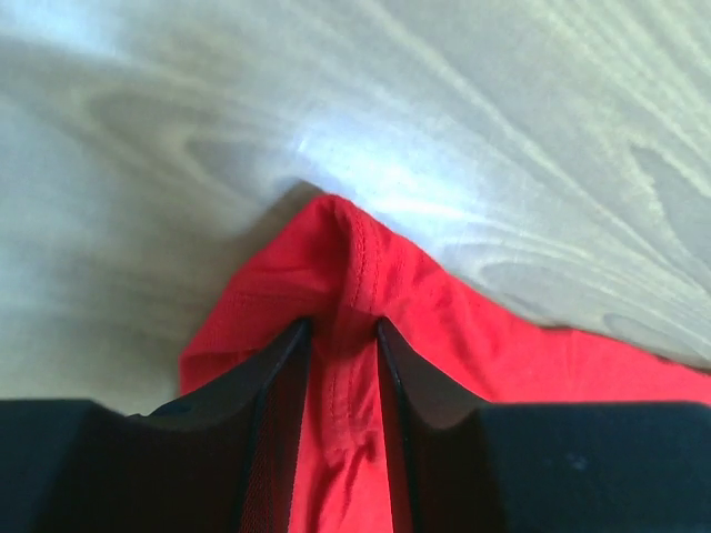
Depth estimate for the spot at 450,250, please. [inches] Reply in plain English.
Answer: Relative to the camera, the spot at 450,250 sits at a depth of 6.6 in.
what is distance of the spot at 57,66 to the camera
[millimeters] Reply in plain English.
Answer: The spot at 57,66 has a depth from the camera of 100 mm.
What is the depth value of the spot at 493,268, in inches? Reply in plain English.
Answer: The estimated depth of the spot at 493,268 from the camera is 7.1 in.
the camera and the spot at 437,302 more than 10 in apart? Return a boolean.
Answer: false
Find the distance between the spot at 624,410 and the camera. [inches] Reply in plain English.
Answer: Relative to the camera, the spot at 624,410 sits at a depth of 1.3 in.
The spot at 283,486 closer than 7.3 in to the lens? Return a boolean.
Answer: true
